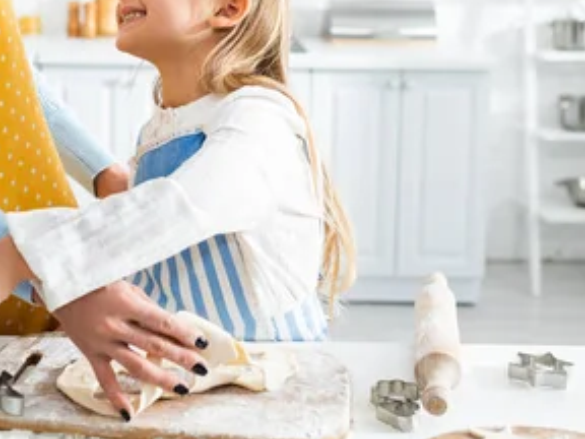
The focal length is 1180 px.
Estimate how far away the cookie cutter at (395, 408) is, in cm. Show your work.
Opposite edges: (399, 379), (400, 431)
True size parallel to the image plane ≈ 4.6 cm
Apparent size = √((400 - 399)² + (431 - 379)²) = 52 px
Distance from the camera = focal length · true size / apparent size = 1180 · 4.6 / 52 = 104.4 cm
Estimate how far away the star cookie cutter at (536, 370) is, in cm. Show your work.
Opposite edges: (507, 366), (568, 372)
True size parallel to the image plane ≈ 5.8 cm
Apparent size = √((568 - 507)² + (372 - 366)²) = 61 px
Distance from the camera = focal length · true size / apparent size = 1180 · 5.8 / 61 = 112.2 cm
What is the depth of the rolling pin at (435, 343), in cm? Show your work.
Opposite edges: (437, 272), (437, 416)
True size parallel to the image plane ≈ 13.5 cm
Apparent size = 416 - 272 = 144 px
Distance from the camera = focal length · true size / apparent size = 1180 · 13.5 / 144 = 110.6 cm
